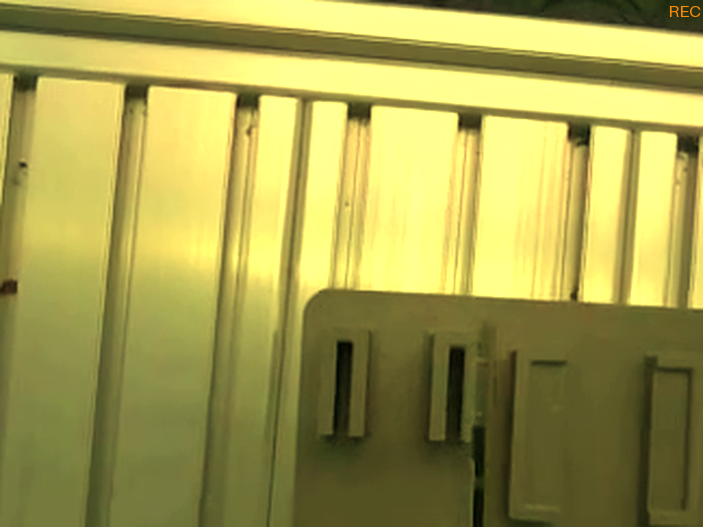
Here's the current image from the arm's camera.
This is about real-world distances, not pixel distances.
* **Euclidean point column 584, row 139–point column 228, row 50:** 5 inches
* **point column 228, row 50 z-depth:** 13 inches
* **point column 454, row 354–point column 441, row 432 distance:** 1 inch
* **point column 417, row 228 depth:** 12 inches
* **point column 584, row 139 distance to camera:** 13 inches
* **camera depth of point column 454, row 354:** 11 inches
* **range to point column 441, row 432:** 11 inches
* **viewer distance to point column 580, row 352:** 11 inches
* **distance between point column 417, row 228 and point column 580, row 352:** 3 inches
